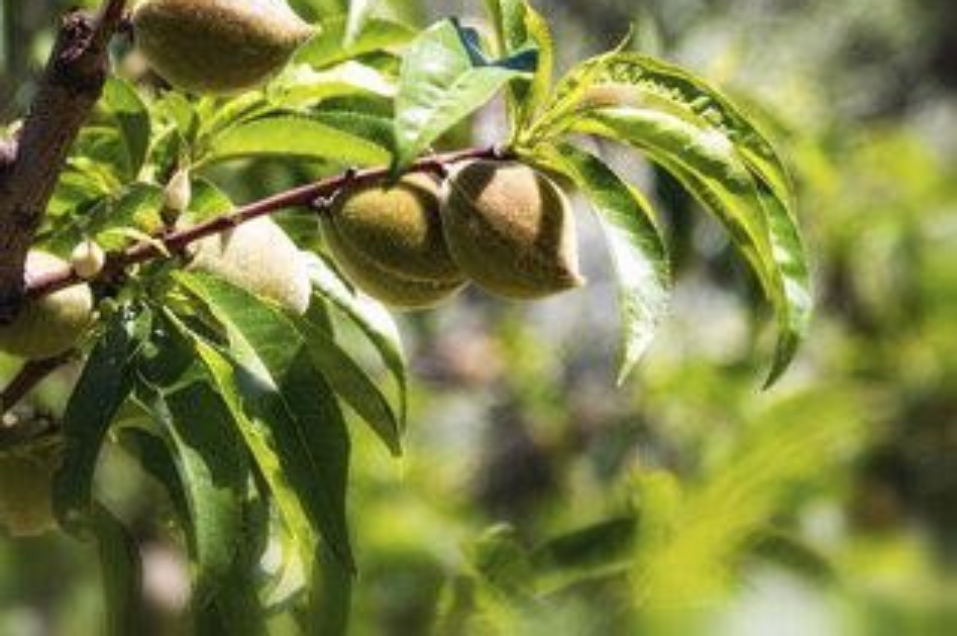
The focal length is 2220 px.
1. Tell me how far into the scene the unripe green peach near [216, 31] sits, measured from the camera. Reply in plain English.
Along the camera's viewing axis, the unripe green peach near [216, 31] is 515 mm out.
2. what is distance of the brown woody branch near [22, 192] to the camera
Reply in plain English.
The brown woody branch near [22, 192] lies at roughly 510 mm from the camera.
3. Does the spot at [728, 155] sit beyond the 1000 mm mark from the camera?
no
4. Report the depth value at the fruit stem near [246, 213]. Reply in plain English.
The distance between the lens and the fruit stem near [246, 213] is 536 mm.
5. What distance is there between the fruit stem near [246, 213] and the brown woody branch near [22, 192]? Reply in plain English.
As the crow flies, the fruit stem near [246, 213] to the brown woody branch near [22, 192] is 58 mm.
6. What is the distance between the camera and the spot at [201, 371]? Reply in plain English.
The estimated depth of the spot at [201, 371] from the camera is 523 mm.
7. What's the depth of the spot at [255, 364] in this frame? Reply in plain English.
Seen from the camera, the spot at [255, 364] lies at a depth of 509 mm.
